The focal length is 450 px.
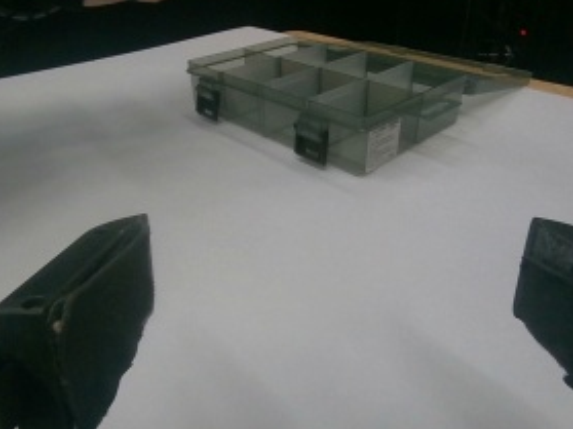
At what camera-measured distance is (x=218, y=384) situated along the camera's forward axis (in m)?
0.168

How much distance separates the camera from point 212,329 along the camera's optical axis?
7.49 inches

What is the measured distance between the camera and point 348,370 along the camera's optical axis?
0.170 m

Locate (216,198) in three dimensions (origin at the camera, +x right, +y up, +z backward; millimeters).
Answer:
(-43, 10, -277)

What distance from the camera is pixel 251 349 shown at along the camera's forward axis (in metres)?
0.181

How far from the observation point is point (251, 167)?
309mm

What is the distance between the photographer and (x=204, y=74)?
1.199 ft

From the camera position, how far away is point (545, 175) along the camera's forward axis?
28.5 centimetres

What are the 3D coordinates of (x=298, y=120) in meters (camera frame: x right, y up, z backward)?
(0.008, 0.063, -0.300)

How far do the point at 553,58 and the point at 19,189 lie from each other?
66.44 inches

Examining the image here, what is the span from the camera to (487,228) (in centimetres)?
24.1

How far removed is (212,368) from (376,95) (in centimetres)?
23.8

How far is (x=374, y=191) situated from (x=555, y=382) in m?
0.144

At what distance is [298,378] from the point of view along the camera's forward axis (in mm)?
169

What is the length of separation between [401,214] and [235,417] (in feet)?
0.485

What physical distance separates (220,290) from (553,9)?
1690 mm

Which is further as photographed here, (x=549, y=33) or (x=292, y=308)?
(x=549, y=33)

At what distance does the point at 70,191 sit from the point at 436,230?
0.228 meters

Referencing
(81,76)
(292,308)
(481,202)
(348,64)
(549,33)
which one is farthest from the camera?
(549,33)

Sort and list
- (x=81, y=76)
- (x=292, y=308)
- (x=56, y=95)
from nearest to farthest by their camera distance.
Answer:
1. (x=292, y=308)
2. (x=56, y=95)
3. (x=81, y=76)

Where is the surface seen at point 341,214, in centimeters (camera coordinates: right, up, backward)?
(3.2, 0.0, -25.7)

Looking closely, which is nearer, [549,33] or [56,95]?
[56,95]
